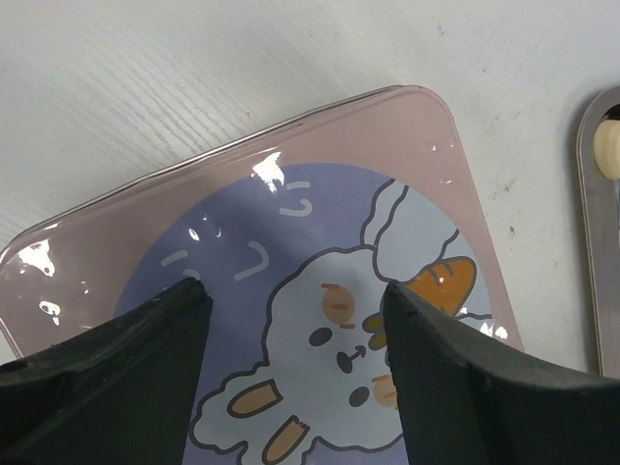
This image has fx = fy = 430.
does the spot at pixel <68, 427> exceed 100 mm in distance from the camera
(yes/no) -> no
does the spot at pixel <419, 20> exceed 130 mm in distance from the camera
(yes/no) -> yes
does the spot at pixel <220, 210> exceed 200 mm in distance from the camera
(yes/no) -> no
